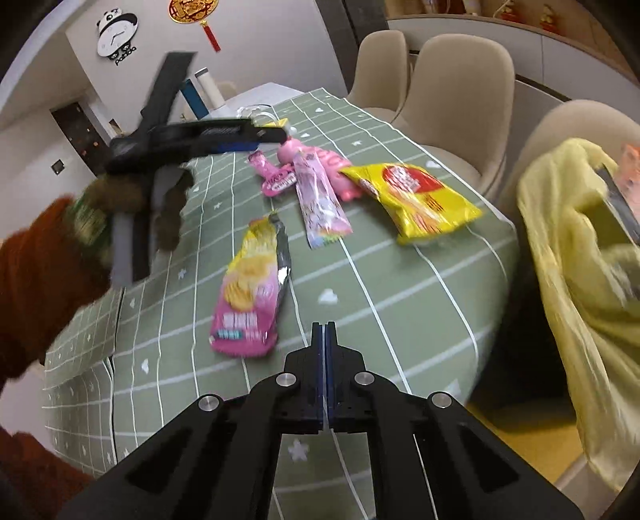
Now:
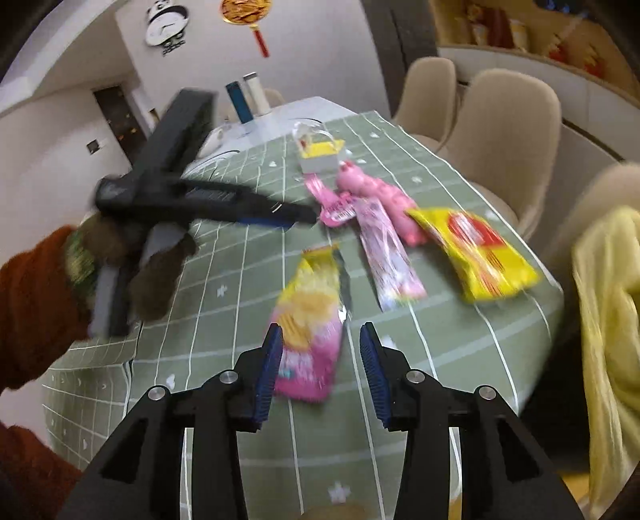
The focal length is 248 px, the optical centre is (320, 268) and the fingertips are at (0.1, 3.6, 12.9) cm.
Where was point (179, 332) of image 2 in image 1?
[150, 318]
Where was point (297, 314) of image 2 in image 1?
[241, 279]
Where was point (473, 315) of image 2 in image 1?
[414, 257]
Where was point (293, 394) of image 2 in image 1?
[242, 352]
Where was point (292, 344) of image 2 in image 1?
[238, 306]
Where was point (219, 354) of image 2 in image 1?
[182, 331]
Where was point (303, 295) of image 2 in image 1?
[245, 261]
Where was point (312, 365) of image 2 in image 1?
[257, 323]
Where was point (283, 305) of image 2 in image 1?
[230, 273]
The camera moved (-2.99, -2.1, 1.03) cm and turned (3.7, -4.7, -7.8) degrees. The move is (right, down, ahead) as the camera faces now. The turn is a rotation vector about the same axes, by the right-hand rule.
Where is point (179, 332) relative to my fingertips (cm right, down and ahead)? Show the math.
Match in image 1: (150, 318)
Lens distortion: too large to triangulate
Estimated depth ≈ 22.4 cm
Right of the camera ≈ -14.8 cm
Down from the camera ≈ 6.6 cm
Offset = (right, down, depth) − fingertips = (-14.8, 6.6, 22.4) − (0.1, 3.6, 12.9) = (-14.9, 3.0, 9.5) cm
If I closed now, would that point be between the fingertips? no
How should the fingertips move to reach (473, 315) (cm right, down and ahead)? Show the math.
Match in image 1: (414, 257)
Lens distortion: too large to triangulate
Estimated depth ≈ 15.3 cm
Right of the camera ≈ 11.1 cm
Down from the camera ≈ 3.3 cm
Offset = (right, down, depth) − fingertips = (11.1, 3.3, 15.3) − (0.1, 3.6, 12.9) = (11.0, -0.3, 2.4) cm
If I closed now, would that point be between the fingertips? no
